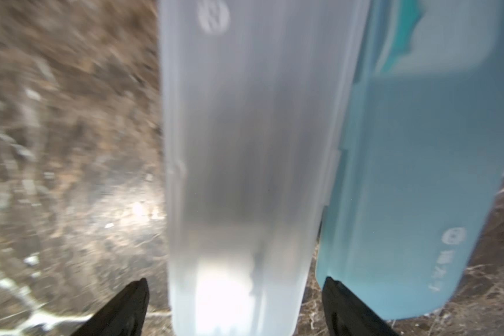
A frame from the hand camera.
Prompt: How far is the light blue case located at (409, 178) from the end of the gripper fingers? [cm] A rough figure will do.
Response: roughly 10 cm

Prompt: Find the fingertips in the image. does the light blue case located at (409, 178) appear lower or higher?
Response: higher

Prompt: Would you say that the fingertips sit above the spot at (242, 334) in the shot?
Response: yes

